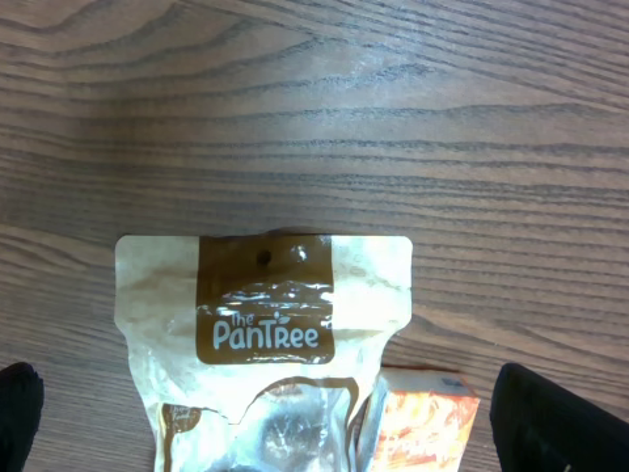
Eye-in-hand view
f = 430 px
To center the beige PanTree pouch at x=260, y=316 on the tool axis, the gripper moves 1 millimetre right and 57 millimetres down.
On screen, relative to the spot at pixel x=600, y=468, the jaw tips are higher.
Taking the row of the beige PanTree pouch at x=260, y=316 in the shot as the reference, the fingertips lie below it.
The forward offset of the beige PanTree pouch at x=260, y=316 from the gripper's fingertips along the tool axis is 103 millimetres.
